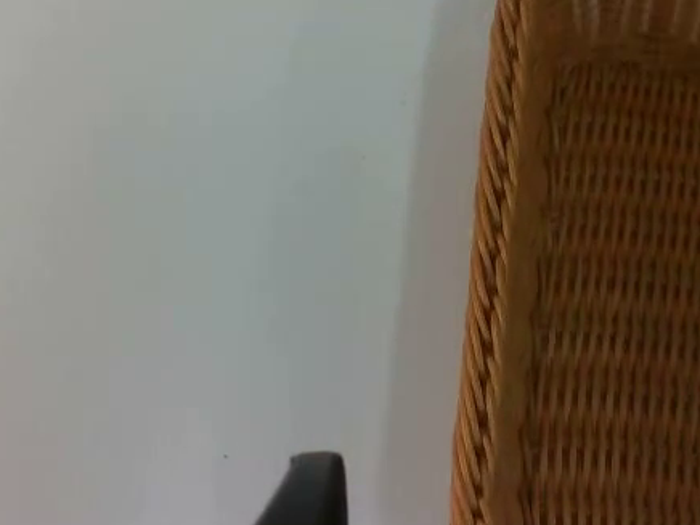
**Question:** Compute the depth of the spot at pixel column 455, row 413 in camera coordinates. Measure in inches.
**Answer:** Looks like 15.8in.

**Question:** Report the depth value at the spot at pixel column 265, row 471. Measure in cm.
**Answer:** About 39.2cm from the camera.

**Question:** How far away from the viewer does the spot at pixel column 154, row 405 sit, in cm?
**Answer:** The camera is 40.2cm from the spot at pixel column 154, row 405.

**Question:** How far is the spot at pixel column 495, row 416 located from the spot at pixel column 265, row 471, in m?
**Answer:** 0.098m

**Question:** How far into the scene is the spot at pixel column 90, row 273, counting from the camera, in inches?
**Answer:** It's about 16.7in away.

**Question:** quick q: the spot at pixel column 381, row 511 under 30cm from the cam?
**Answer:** Nope.

